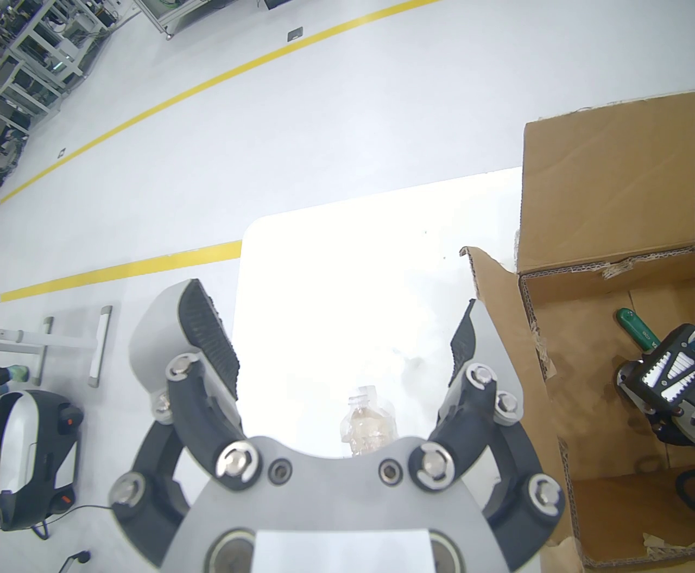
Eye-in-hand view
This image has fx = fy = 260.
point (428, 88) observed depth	1.3 metres
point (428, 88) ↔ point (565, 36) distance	0.7 metres
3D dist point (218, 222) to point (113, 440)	1.3 metres
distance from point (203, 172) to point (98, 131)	1.7 metres
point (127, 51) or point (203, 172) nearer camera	point (203, 172)
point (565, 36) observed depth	1.1 metres
